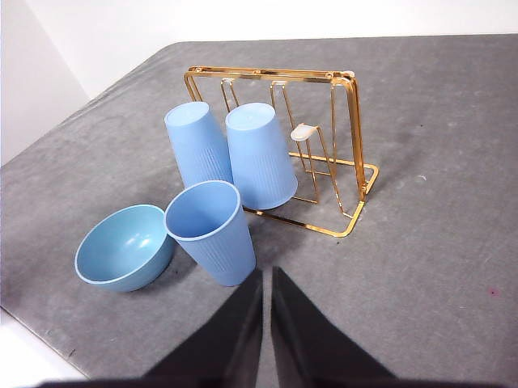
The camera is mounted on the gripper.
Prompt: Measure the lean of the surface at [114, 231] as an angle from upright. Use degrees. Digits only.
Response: 25

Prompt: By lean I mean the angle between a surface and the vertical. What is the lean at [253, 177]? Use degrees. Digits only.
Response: 9

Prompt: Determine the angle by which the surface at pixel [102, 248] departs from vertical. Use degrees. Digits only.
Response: 27

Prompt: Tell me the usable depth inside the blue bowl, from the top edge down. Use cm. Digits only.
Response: 4.8

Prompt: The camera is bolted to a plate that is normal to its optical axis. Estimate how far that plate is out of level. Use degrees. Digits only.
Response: 48

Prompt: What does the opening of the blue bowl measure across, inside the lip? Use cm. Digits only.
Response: 11.4

